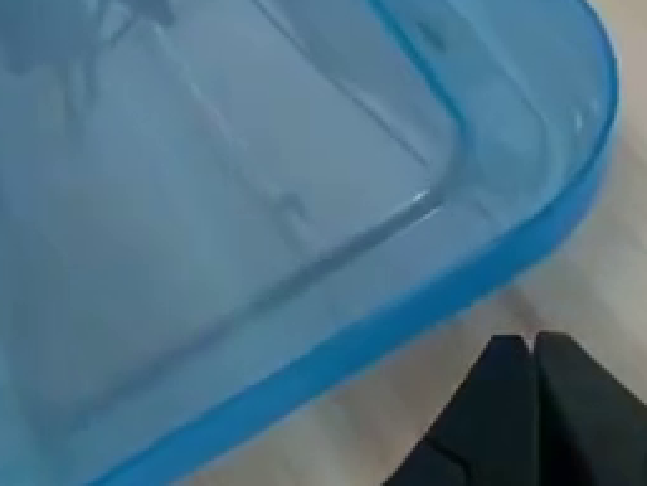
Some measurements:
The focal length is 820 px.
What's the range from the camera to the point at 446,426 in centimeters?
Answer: 7.6
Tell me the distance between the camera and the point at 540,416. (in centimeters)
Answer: 8.0
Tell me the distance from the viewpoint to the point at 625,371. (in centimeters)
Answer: 9.8
